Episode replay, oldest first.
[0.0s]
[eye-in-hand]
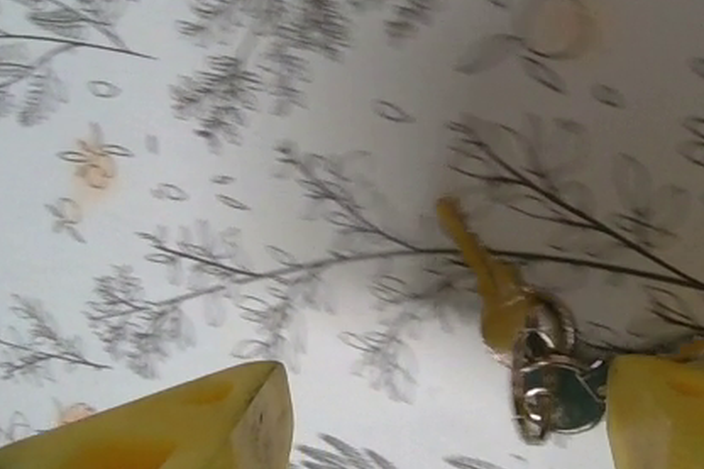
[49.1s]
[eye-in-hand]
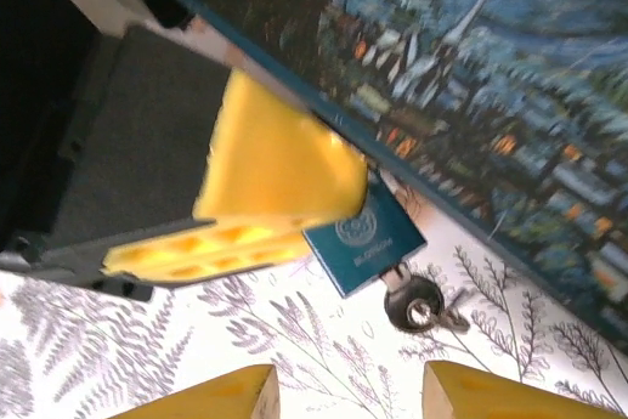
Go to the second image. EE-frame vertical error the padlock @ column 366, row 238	14 millimetres up
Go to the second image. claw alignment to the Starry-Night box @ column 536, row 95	33 millimetres to the right, 54 millimetres up
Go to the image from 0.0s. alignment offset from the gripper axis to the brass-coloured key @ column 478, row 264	4 millimetres to the right, 11 millimetres up
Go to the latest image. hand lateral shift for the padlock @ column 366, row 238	4 millimetres to the right
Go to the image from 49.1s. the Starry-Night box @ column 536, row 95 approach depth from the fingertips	15 millimetres
